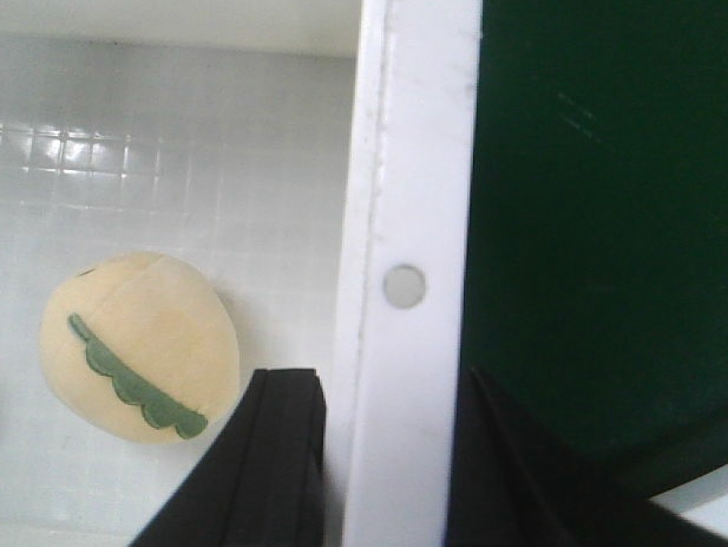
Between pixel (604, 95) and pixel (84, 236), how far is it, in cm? It's about 30 cm.
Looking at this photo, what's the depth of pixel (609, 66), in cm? It's roughly 34 cm from the lens.
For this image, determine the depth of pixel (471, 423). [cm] It's 9 cm away.
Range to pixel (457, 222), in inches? 3 in.
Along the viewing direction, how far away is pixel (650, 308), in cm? I'd estimate 32 cm.
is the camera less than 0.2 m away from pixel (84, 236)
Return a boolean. False
